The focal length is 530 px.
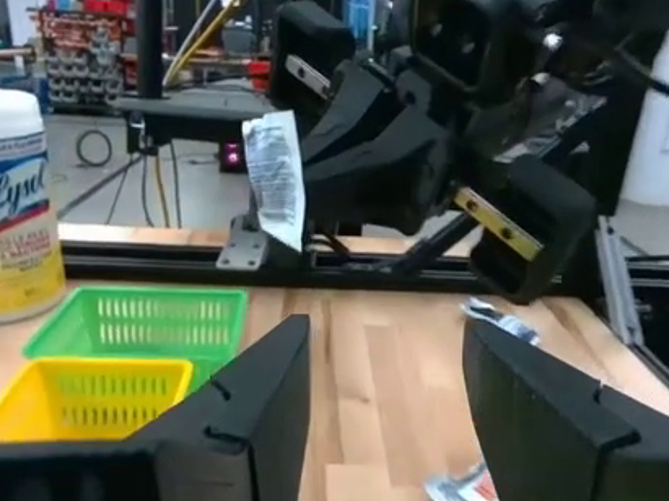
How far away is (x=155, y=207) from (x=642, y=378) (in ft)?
3.474

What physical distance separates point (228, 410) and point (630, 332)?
1.948 ft

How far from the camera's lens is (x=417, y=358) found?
0.504 m

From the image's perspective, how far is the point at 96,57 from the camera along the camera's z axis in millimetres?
5135

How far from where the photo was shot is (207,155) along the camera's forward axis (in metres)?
4.293

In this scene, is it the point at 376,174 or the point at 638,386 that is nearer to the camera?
the point at 376,174

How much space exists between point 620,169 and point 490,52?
0.466 m

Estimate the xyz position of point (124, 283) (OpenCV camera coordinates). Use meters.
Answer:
(-0.242, 0.038, 0.611)

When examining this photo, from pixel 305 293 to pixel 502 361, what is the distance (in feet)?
1.764

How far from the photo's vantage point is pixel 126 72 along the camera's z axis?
528.2cm

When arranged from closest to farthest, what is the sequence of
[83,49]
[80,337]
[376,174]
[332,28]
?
[376,174] < [332,28] < [80,337] < [83,49]

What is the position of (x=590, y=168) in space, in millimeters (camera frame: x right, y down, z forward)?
(294, -95, 598)

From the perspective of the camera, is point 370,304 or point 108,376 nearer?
point 108,376

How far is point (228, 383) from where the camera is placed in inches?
2.95

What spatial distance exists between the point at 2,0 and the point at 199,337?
218.68 inches

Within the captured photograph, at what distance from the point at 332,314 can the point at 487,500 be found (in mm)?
276

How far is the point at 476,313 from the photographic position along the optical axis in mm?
580

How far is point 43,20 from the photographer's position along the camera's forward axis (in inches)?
191.51

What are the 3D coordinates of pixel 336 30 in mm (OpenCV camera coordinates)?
(1, -111, 265)

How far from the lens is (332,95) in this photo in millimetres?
258

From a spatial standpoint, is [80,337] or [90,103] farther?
[90,103]

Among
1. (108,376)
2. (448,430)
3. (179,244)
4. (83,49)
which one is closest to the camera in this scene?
(108,376)

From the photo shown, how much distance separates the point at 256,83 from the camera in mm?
1200
